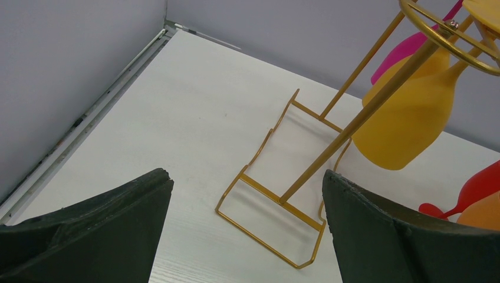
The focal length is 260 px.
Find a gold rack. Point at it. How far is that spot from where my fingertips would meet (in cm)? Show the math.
Where the fingertips would meet: at (245, 172), depth ≈ 14.9 cm
Gold rack: at (316, 225), depth ≈ 38.3 cm
Forward = object depth - fingertip depth = 38.3 - 14.9 = 23.4 cm
Right of the fingertips ≈ 10.0 cm
Down from the fingertips ≈ 10.5 cm
Distance = √(forward² + right² + down²) = √(23.4² + 10.0² + 10.5²) = 27.5 cm
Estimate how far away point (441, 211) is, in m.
0.538
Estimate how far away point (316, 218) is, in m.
0.442
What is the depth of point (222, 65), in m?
0.627
